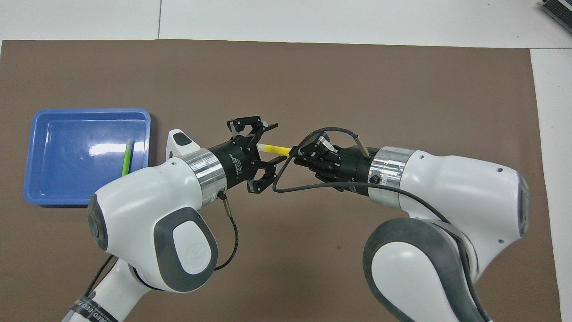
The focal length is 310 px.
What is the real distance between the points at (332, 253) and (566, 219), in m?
0.67
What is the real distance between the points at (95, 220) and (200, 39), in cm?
71.5
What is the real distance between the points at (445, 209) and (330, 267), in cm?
53.6
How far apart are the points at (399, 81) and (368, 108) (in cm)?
13.4
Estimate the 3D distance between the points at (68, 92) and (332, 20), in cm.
81.8
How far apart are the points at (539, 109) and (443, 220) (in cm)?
79.1
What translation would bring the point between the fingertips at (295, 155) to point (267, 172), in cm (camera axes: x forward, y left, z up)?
1.2, 5.3, -3.3
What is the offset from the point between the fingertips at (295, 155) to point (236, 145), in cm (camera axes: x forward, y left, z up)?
-7.2, 10.2, 1.5
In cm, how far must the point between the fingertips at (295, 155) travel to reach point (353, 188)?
15.7
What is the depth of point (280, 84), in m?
0.92
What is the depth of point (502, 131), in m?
0.89
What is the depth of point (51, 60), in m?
0.93
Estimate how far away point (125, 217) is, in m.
0.37
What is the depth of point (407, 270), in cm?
29.9
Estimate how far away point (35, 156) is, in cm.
85.7
